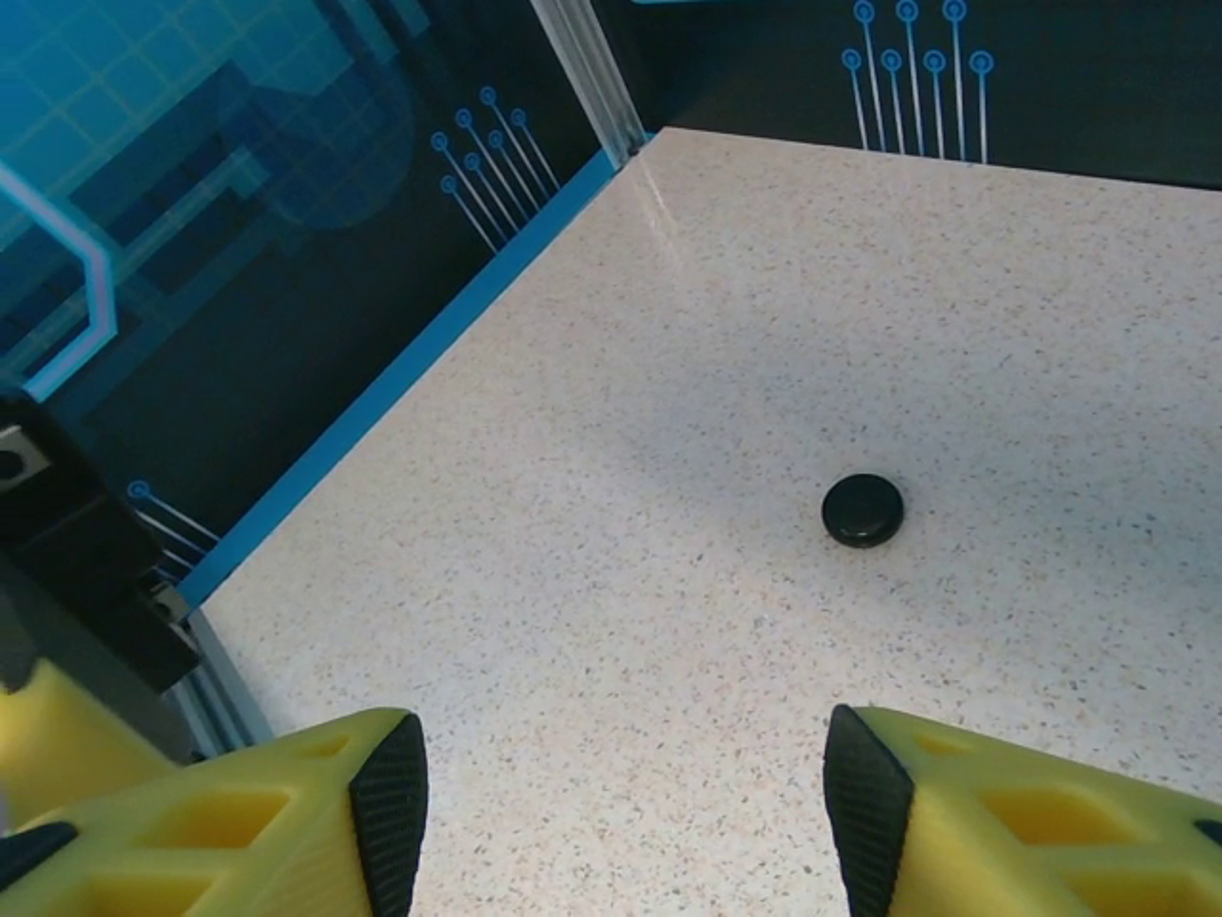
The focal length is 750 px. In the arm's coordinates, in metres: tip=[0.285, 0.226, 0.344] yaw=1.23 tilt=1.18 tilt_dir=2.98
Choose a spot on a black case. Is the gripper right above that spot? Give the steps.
Black case: at (863, 509)
Where the gripper would land: below the picture
Offset right in the picture ≈ 0.029 m
Offset up in the picture ≈ 0.234 m
Picture right, in the arm's axes = (cos(yaw), sin(yaw)) = (cos(1.23), sin(1.23)) = (0.334, 0.942)
Picture up, in the arm's axes = (-sin(yaw), cos(yaw)) = (-0.942, 0.334)
Move = offset right * picture right + offset up * picture up = 0.029 * (0.334, 0.942) + 0.234 * (-0.942, 0.334) = (-0.211, 0.105) m
New position = tip + move = (0.285, 0.226) + (-0.211, 0.105) = (0.074, 0.331) m
Length of the move = sqrt((-0.211)^2 + 0.105^2) = 0.236 m
Lined up (within 0.02 m)? 0.236 >= 0.02, so no
